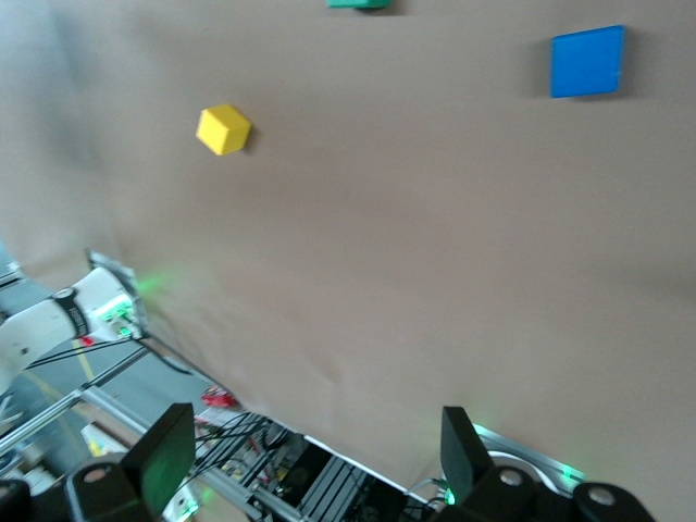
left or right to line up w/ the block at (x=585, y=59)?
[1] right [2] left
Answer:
1
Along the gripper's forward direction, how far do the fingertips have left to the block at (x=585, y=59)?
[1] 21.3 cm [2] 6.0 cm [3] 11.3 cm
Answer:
1
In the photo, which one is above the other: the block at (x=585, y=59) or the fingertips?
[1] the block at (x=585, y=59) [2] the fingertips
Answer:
1
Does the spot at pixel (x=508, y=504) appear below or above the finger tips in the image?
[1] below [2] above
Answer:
1
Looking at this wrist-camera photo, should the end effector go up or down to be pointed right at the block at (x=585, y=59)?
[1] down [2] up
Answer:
2
